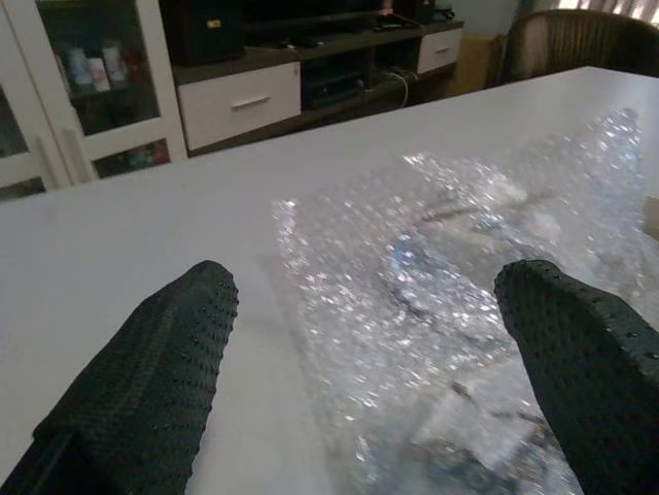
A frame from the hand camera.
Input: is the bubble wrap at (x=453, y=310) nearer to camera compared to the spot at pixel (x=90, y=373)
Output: No
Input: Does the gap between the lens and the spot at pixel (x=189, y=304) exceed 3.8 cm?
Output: Yes
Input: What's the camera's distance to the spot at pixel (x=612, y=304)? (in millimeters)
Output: 70 mm
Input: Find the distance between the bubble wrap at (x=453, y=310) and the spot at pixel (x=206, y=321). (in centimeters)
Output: 16.7 cm
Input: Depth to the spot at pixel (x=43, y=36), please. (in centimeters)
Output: 82.9 cm
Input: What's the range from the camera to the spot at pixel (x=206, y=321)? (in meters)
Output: 0.083 m
